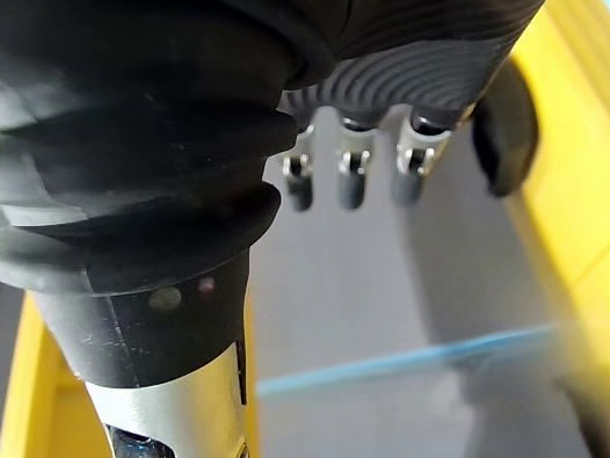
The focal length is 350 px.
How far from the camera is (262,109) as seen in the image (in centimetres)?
6.3

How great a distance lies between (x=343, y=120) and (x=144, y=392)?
0.407 feet

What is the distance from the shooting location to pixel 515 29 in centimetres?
8.1

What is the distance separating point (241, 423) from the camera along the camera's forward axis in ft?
0.328

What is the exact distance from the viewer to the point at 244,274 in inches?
3.02

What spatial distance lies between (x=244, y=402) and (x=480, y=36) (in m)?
0.113

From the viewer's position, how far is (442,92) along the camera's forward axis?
10.2 centimetres

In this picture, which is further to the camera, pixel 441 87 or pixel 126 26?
pixel 441 87

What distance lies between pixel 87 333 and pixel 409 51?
0.094 meters

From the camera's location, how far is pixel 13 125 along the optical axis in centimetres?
4.7

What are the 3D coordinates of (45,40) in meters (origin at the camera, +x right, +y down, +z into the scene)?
(-0.029, -0.021, 0.041)

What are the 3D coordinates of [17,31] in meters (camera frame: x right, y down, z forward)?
(-0.032, -0.022, 0.040)

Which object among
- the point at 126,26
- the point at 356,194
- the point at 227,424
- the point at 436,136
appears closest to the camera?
the point at 126,26

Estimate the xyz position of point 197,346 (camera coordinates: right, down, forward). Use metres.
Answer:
(-0.023, 0.026, 0.076)

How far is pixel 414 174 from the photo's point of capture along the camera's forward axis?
179mm

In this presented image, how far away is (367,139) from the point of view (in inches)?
6.89

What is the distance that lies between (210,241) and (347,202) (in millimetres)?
158

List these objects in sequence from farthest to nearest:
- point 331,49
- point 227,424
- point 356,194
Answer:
point 356,194 > point 227,424 > point 331,49

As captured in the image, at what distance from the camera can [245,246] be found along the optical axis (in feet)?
0.222

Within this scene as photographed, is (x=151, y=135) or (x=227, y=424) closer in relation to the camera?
(x=151, y=135)

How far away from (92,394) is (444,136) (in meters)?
0.151

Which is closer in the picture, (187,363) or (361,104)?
(187,363)

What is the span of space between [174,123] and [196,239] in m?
0.019
